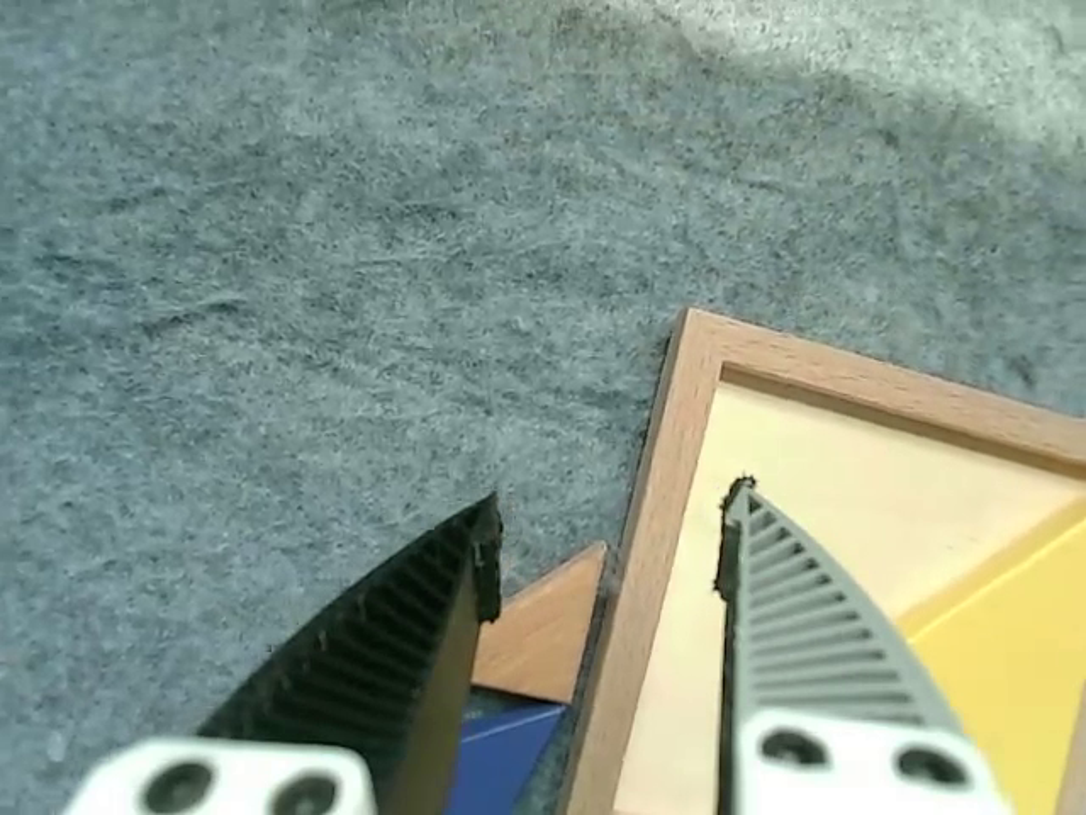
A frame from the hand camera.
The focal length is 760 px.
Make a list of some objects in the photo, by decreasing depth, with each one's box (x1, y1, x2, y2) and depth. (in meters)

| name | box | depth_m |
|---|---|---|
| wooden tray | [562, 311, 1086, 815] | 0.181 |
| yellow puzzle piece | [898, 499, 1086, 815] | 0.174 |
| brown wooden triangle | [472, 543, 606, 703] | 0.162 |
| blue triangle block | [445, 705, 565, 815] | 0.161 |

